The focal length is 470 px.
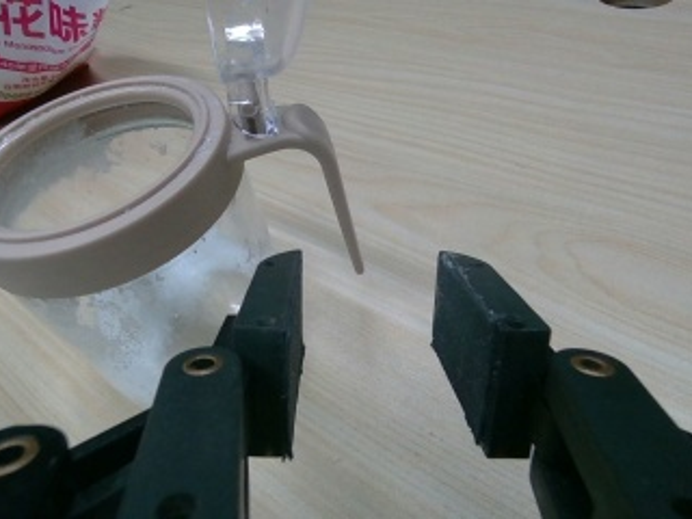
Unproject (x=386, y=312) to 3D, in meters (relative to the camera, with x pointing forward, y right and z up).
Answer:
(0.191, 0.016, -0.021)

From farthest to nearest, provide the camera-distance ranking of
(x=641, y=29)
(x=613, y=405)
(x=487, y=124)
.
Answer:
(x=641, y=29) > (x=487, y=124) > (x=613, y=405)

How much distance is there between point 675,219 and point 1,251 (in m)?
0.242

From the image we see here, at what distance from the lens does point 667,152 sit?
0.761 feet

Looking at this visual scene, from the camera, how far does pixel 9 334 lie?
0.680 feet

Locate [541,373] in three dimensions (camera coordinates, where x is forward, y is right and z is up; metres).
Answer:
(0.074, 0.030, -0.018)

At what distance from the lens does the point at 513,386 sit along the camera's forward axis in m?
0.075

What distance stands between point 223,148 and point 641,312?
15.9cm

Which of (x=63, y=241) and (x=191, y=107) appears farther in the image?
(x=191, y=107)

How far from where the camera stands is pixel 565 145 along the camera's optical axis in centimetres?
24.5

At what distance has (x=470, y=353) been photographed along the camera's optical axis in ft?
0.275

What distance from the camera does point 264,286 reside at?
0.088 metres

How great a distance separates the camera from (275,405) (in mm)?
74

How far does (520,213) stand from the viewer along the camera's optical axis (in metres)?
0.218

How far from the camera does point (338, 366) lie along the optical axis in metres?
0.177

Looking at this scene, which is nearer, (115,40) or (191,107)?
(191,107)

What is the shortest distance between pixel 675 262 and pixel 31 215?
230mm

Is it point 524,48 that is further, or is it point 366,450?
point 524,48

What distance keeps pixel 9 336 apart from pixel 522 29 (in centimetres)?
36.1

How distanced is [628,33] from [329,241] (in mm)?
253

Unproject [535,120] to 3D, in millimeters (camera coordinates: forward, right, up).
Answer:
(261, 104, 77)

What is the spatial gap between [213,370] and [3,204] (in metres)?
0.103

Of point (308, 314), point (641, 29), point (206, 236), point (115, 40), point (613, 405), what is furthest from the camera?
point (115, 40)
